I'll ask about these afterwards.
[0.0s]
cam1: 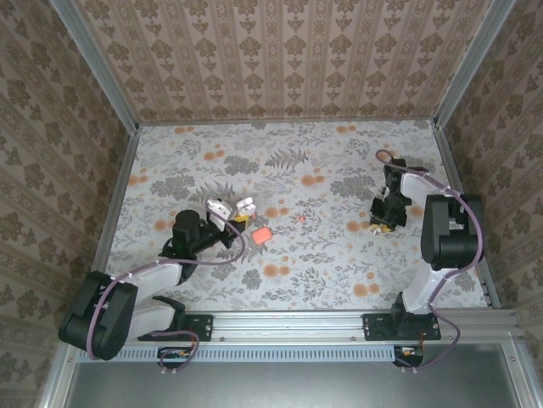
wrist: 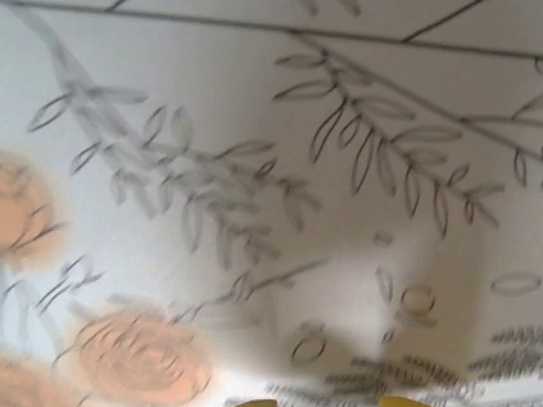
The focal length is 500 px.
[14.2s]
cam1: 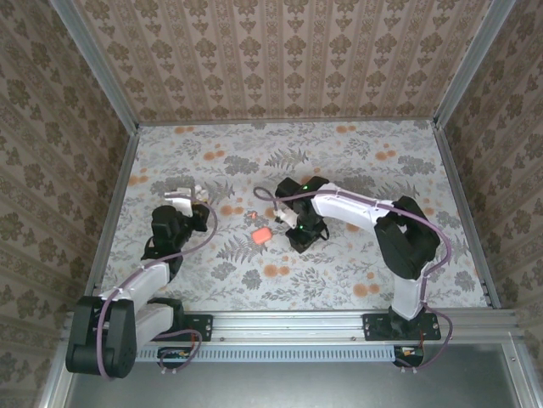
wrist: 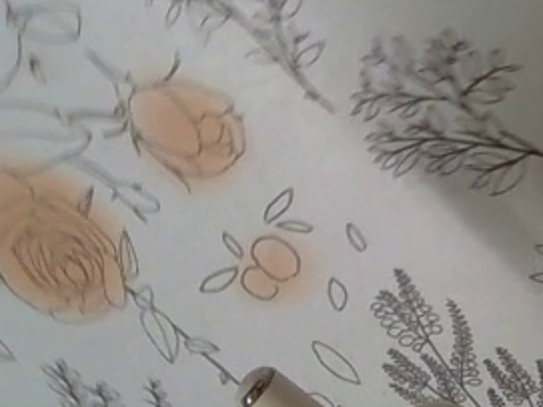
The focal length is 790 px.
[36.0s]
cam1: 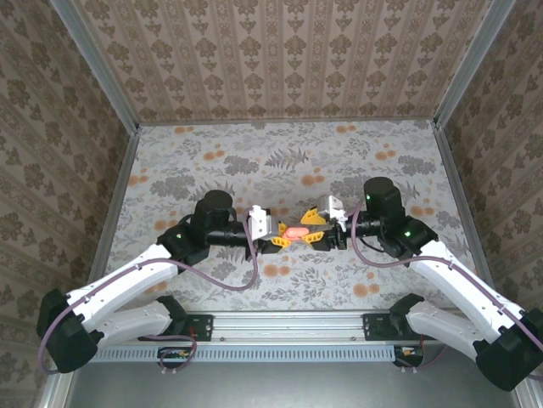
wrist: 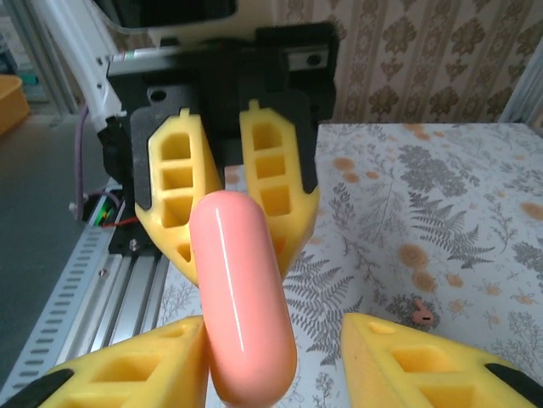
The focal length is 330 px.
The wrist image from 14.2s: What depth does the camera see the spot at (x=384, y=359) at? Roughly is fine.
About 137 millimeters
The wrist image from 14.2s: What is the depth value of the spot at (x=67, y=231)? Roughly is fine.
About 145 millimeters
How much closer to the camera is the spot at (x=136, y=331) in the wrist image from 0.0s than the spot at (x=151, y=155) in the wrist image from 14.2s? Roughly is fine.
32 millimeters
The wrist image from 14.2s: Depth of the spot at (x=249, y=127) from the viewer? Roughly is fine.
About 124 millimeters
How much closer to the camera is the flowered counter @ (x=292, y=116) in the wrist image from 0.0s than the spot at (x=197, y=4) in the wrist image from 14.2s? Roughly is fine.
42 millimeters
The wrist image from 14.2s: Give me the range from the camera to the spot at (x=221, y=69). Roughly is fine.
About 120 millimeters
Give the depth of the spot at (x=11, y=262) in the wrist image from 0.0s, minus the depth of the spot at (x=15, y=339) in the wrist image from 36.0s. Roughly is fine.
-252 millimeters
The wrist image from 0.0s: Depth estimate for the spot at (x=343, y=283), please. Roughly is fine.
About 86 millimeters
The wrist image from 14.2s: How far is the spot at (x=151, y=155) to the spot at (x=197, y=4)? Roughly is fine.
About 27 millimeters
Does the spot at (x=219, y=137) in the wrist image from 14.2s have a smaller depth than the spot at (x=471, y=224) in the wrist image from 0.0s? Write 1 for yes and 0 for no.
0
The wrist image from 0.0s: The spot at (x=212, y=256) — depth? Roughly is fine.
About 88 millimeters
